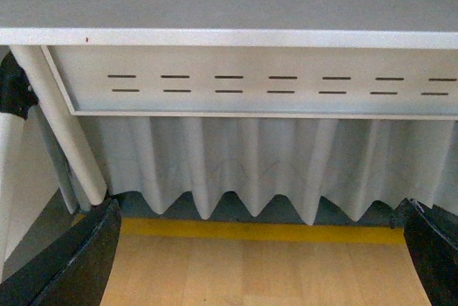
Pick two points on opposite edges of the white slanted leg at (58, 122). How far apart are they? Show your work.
Actual span ≈ 4.2 cm
Endpoints: (50, 126), (73, 115)
Span in the image = √((73 - 50)² + (126 - 115)²) = 25 px
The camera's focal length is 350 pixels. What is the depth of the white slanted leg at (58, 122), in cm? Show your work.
Distance from the camera = focal length · actual span / span in the image = 350 · 4.2 / 25 = 58.8 cm
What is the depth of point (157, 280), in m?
0.713
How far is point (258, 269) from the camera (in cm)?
73.4
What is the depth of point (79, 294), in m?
0.078
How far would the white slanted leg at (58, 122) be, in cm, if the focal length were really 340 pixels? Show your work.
Distance from the camera = focal length · actual span / span in the image = 340 · 4.2 / 25 = 57.1 cm
